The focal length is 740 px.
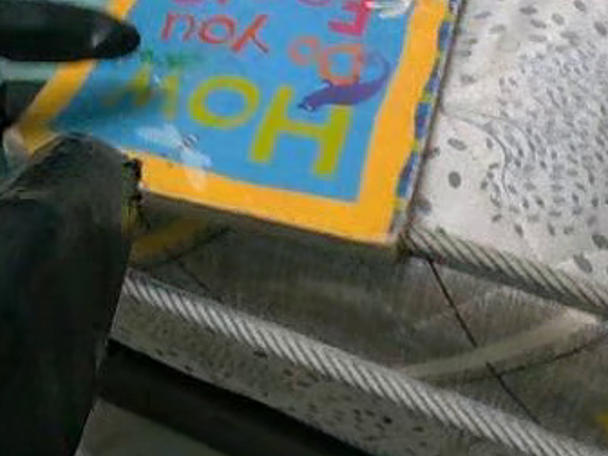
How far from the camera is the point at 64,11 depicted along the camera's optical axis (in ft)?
0.959

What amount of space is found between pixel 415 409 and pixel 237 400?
0.625 ft

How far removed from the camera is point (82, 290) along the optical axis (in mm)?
80

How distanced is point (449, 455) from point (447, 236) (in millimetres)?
131

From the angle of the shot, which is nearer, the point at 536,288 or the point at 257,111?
the point at 536,288

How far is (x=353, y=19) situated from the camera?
1.176 feet

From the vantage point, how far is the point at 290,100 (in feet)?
1.084

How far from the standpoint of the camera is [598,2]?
0.355 meters

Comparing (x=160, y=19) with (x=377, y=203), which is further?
(x=160, y=19)

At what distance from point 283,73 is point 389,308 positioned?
11.9cm

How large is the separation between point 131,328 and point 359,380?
16.5 centimetres

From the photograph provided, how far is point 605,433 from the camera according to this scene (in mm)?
292

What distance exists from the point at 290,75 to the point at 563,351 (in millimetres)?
168

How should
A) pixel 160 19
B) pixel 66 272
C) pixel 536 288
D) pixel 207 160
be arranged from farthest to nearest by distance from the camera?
pixel 160 19, pixel 207 160, pixel 536 288, pixel 66 272

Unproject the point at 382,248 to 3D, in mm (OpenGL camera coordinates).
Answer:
(31, -8, -287)

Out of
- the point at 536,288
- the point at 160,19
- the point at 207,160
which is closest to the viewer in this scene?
the point at 536,288

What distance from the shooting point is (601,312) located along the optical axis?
272mm

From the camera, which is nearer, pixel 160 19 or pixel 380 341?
pixel 380 341

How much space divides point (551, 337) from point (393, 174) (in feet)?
0.285

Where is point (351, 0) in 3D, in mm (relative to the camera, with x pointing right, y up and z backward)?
(24, 116, -365)

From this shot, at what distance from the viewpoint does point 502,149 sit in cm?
31.5

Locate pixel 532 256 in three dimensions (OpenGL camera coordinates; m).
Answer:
(0.089, -0.011, -0.288)

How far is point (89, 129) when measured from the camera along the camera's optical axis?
33.0cm
